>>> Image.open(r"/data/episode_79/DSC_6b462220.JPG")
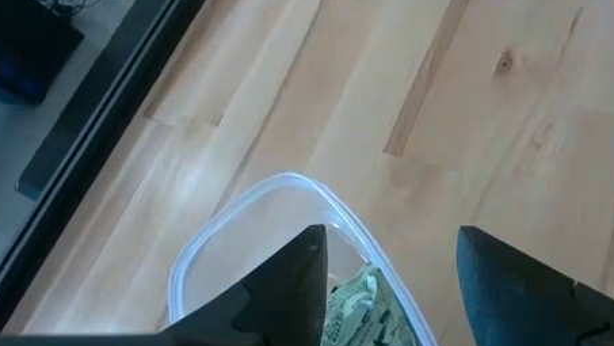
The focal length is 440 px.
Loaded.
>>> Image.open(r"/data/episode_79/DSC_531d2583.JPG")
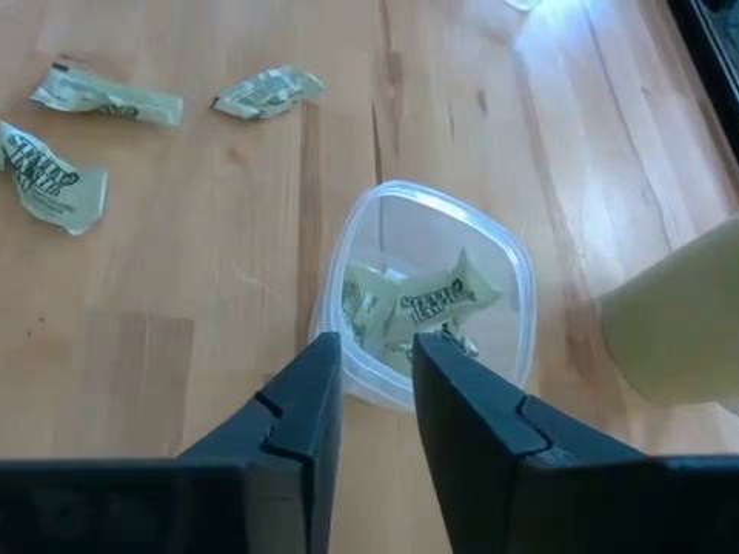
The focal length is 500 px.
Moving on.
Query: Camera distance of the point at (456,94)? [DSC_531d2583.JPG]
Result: 33.8 centimetres
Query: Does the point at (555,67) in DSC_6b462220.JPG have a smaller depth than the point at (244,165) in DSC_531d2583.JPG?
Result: yes
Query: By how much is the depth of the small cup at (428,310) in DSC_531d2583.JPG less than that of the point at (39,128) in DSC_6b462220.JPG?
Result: 196.2 centimetres
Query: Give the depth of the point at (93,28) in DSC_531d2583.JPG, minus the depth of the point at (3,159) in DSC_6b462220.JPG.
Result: -198.6 centimetres
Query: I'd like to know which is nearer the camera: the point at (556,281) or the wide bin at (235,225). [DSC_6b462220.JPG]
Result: the point at (556,281)
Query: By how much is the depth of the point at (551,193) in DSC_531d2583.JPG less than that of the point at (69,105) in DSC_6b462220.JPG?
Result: 180.9 centimetres
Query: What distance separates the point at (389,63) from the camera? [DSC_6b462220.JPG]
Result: 26.3 centimetres
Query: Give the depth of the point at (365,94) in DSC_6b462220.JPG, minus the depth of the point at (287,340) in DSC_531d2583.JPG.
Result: 4.3 centimetres
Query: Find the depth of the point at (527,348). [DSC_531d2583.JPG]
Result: 19.7 centimetres
